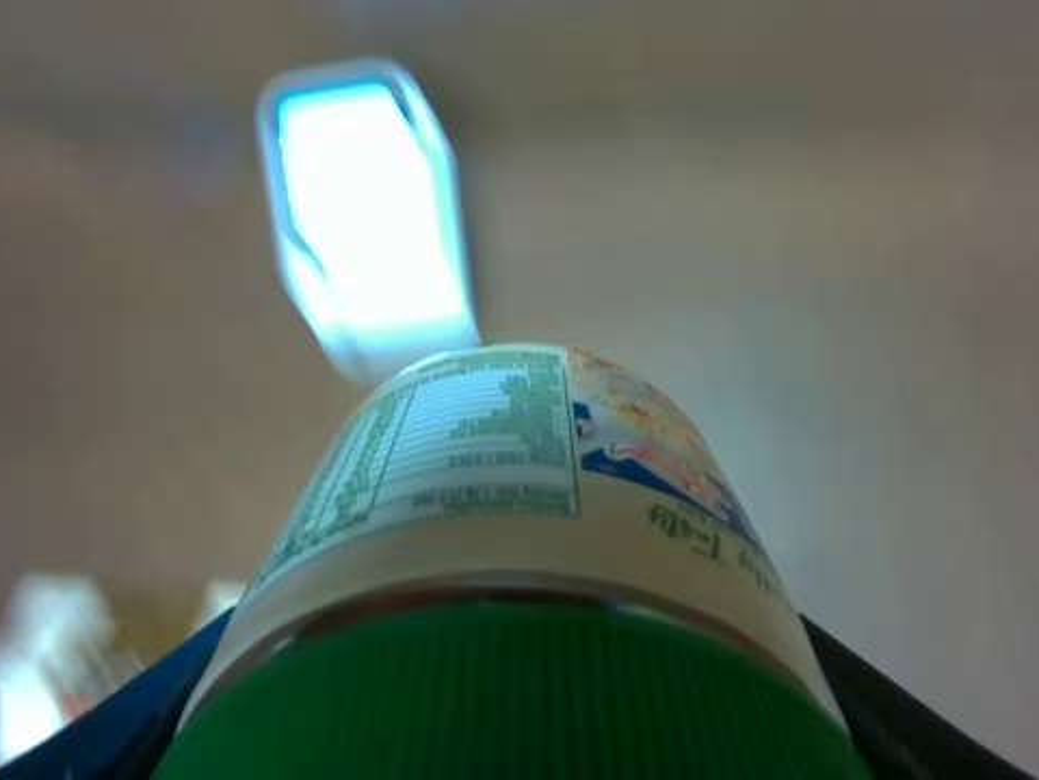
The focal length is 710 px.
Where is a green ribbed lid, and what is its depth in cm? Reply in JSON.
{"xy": [494, 690], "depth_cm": 5.2}
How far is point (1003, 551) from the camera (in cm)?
35.9
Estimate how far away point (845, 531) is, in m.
0.372
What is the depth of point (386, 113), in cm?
39.4
